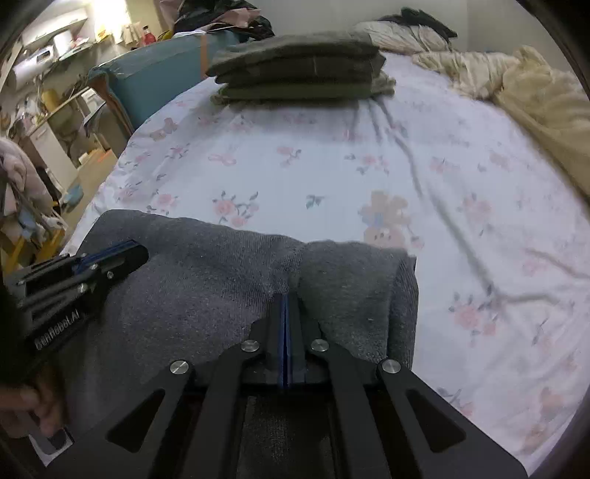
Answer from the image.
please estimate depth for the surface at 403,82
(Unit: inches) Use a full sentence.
The z-distance from the camera to the surface at 403,82 is 15.2 in.
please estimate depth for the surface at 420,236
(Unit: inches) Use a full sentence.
The z-distance from the camera to the surface at 420,236 is 6.8 in.
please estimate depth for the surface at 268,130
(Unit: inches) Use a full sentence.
The z-distance from the camera to the surface at 268,130 is 12.1 in.
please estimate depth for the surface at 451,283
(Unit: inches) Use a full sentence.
The z-distance from the camera to the surface at 451,283 is 5.5 in.
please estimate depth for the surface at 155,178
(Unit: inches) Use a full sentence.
The z-distance from the camera to the surface at 155,178 is 10.9 in.
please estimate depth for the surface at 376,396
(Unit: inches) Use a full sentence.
The z-distance from the camera to the surface at 376,396 is 2.4 in.
